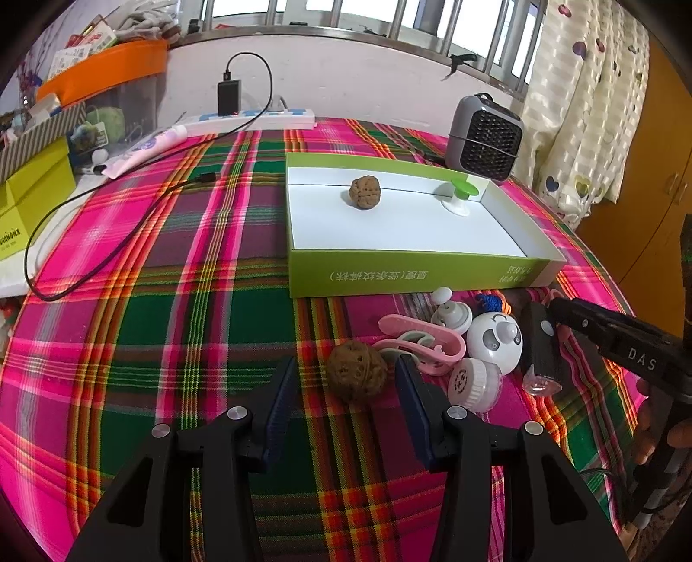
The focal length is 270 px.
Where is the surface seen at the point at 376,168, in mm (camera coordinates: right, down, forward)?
(30, -123, 240)

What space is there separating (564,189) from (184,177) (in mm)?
935

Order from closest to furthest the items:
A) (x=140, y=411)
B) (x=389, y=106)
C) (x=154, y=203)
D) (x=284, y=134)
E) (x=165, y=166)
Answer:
(x=140, y=411) < (x=154, y=203) < (x=165, y=166) < (x=284, y=134) < (x=389, y=106)

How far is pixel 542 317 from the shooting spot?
0.148 meters

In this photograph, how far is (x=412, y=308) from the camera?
16.3 cm

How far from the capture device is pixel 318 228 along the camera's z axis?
7.79 inches

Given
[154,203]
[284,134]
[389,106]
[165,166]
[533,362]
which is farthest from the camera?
[389,106]

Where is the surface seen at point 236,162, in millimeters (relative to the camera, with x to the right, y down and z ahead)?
(-128, -154, 266)

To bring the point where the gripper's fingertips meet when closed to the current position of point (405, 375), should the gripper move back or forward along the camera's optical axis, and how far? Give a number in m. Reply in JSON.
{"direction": "back", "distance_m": 0.031}

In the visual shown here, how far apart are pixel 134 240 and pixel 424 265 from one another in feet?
0.723

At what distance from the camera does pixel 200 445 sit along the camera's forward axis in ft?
0.200

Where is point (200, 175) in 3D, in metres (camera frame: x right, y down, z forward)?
(-0.145, -0.118, 0.218)

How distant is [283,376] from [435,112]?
700 millimetres

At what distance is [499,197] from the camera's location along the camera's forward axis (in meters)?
0.258

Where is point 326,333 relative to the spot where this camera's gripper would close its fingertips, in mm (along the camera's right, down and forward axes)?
(-10, -14, 12)

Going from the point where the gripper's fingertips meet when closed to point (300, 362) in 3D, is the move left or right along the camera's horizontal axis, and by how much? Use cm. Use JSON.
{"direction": "left", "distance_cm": 2.2}

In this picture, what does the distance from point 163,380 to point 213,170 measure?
23.6 cm

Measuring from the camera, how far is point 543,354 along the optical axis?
0.128 m

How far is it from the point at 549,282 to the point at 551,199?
662mm

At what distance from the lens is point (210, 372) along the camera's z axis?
0.116 meters

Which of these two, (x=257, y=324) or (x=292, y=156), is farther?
(x=292, y=156)

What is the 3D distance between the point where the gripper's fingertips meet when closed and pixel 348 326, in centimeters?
2.4

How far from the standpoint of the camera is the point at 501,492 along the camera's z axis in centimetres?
9.0

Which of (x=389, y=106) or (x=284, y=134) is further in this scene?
(x=389, y=106)

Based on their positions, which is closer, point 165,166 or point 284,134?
point 165,166

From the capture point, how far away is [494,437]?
65 mm

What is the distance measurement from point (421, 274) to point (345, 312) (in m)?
0.050
